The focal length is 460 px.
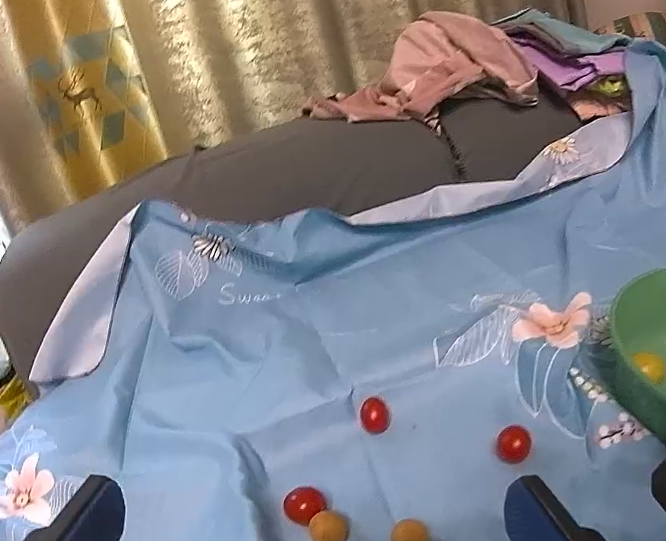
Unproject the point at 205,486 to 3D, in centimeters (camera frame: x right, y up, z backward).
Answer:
(-10.2, -16.9, -32.5)

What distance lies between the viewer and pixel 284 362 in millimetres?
429

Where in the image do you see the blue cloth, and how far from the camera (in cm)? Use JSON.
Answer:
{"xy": [320, 347], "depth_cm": 47.4}

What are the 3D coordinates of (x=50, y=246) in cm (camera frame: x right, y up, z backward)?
(-41.8, 5.1, -59.3)

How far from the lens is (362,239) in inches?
25.82

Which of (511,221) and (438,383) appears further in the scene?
(511,221)

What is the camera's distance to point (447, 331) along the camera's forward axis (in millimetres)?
454

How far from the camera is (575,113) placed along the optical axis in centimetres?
73.4

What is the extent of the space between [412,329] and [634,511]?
11.45 inches

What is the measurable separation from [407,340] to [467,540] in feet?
0.720

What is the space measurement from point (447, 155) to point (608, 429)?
1.725 feet

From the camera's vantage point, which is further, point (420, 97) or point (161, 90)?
point (161, 90)

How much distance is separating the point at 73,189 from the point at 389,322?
861 millimetres

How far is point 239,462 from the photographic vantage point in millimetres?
329

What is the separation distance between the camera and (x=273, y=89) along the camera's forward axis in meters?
1.043

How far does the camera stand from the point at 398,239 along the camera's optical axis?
0.674 metres

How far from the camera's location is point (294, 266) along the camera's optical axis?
2.045 ft
